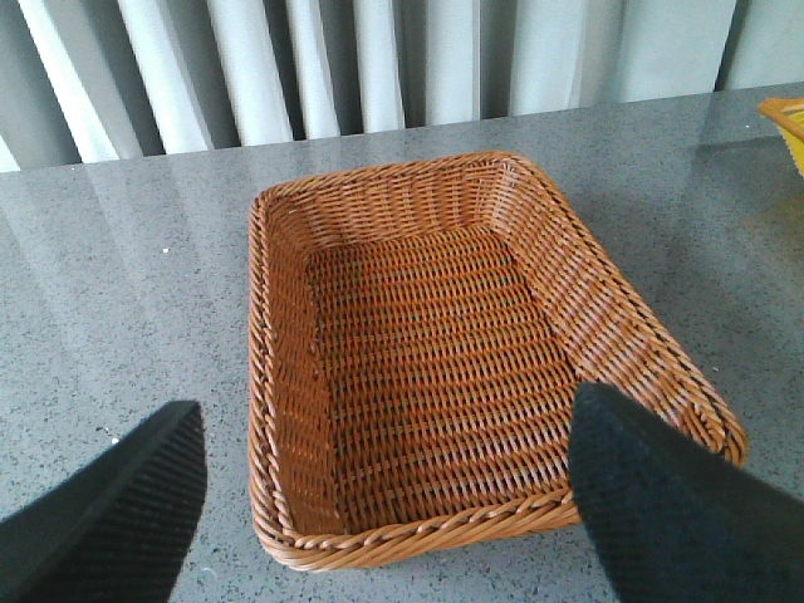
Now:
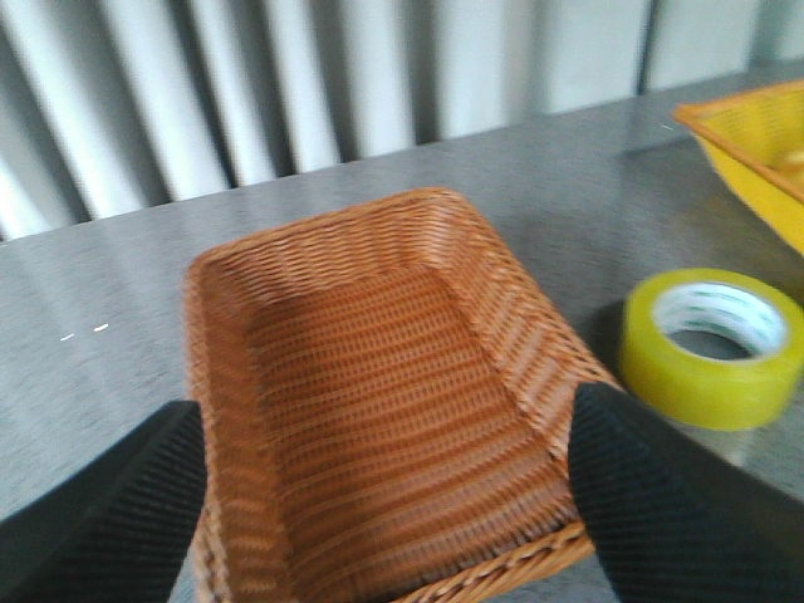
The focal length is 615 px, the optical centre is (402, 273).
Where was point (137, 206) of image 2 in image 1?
[207, 147]
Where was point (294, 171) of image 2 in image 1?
[361, 130]
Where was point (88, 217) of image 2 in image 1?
[159, 152]
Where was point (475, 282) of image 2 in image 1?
[539, 247]
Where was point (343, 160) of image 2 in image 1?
[409, 126]
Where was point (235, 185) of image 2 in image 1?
[303, 138]
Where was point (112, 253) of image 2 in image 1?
[179, 185]
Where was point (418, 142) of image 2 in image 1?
[486, 116]
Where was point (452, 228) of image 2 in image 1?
[520, 193]
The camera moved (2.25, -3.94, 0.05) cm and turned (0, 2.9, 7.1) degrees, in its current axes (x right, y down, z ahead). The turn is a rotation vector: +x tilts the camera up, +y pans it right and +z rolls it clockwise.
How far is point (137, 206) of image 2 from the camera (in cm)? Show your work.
Match in image 1: (207, 147)
Lens distortion: small
Corrected for the turn = (207, 147) rotated by (0, -2.9, -7.1) degrees = (158, 172)
Parallax in y = 172 - 206 = -34 px
Pixels from centre = 172 - 273 = -101 px
Depth = (focal length * move down - pixels from centre * move ahead) / parallax = (615 * (-3.94) - (-101) * 0.05) / (-34) = (-2423.1 - (-5.05)) / (-34) = -2418.05 / (-34) = 71.1 cm
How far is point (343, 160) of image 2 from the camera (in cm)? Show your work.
Match in image 1: (409, 126)
Lens distortion: small
Corrected for the turn = (409, 126) rotated by (0, -2.9, -7.1) degrees = (360, 128)
Parallax in y = 128 - 160 = -32 px
Pixels from centre = 128 - 273 = -145 px
Depth = (focal length * move down - pixels from centre * move ahead) / parallax = (615 * (-3.94) - (-145) * 0.05) / (-32) = (-2423.1 - (-7.25)) / (-32) = -2415.85 / (-32) = 75.5 cm
